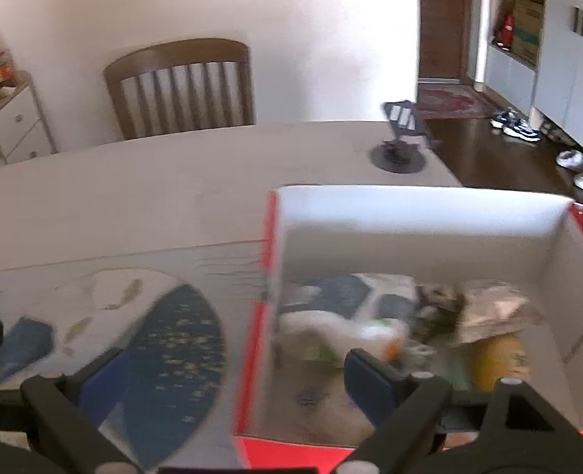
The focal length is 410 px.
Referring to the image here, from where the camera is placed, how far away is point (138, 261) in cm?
43.0

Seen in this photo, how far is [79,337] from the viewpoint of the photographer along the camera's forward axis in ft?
1.152

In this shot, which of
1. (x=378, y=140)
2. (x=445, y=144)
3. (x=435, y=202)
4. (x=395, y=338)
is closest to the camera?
(x=395, y=338)

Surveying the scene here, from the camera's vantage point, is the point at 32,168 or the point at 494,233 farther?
the point at 32,168

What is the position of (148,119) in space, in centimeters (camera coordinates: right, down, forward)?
(-45.6, -38.9, 124.0)

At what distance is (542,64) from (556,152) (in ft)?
1.765

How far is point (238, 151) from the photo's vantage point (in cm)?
60.5

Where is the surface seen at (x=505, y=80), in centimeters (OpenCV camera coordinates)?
(151.9, -109.5, 244.3)

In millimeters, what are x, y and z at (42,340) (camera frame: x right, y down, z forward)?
(-248, 103, 347)

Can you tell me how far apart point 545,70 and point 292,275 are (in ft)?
7.973

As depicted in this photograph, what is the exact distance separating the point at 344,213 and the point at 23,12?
1.267m

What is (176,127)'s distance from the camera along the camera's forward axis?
1.278 m

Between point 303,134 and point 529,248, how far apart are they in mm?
395

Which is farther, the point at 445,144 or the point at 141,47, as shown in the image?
the point at 445,144

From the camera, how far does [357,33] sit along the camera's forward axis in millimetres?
1178

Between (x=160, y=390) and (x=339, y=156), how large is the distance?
0.403 m

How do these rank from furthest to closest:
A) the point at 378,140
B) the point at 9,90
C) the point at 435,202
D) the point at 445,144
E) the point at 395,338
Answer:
the point at 445,144
the point at 9,90
the point at 378,140
the point at 435,202
the point at 395,338

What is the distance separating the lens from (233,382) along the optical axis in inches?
12.49

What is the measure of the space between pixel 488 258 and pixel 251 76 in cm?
98.4

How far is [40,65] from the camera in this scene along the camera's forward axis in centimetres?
108.0

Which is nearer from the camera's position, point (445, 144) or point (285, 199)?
point (285, 199)

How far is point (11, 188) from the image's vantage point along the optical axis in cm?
58.3

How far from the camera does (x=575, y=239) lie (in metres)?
0.303
